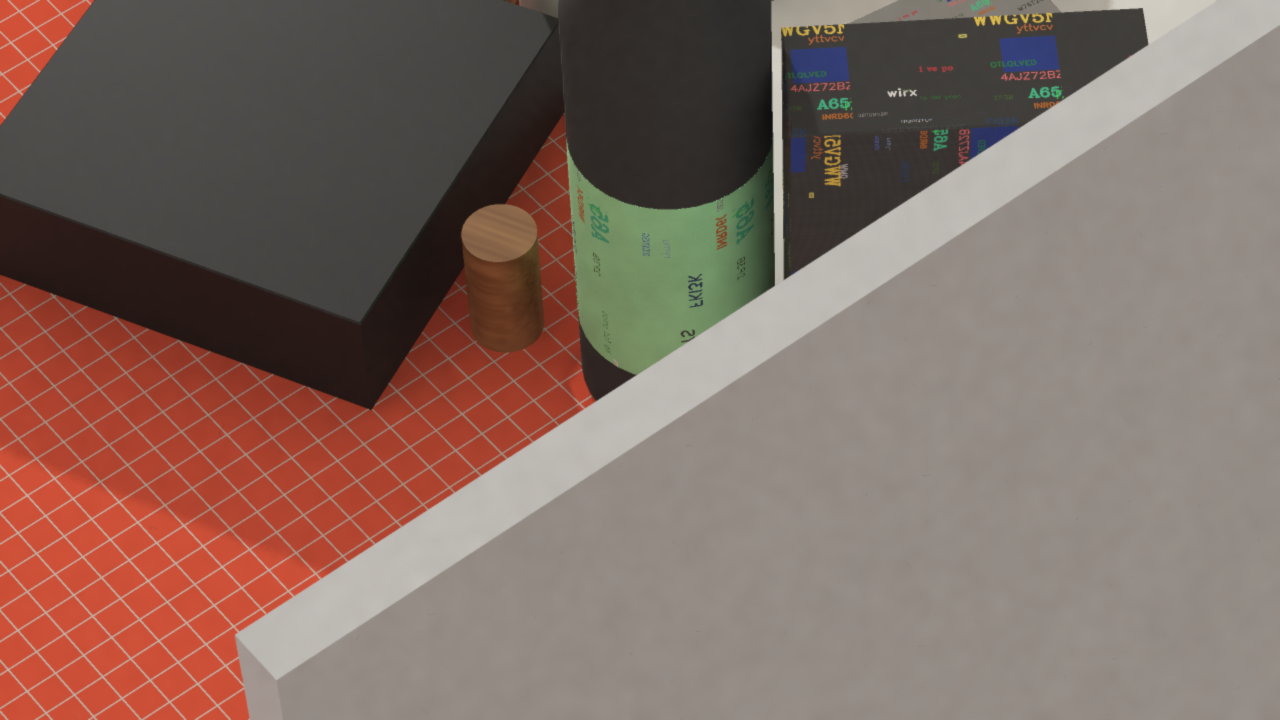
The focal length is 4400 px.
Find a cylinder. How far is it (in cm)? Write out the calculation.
Position in the image: (503, 278)
Edges: (466, 282), (540, 274)
Size in the image = sqrt((540 - 466)^2 + (282 - 274)^2) = 74 px
Actual size: about 3.3 cm
Depth = focal length * actual size / size in the image = 4400 * 3.3 / 74 = 196.2 cm
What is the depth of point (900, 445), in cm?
136.9
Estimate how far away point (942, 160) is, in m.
1.80
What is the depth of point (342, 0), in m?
2.05
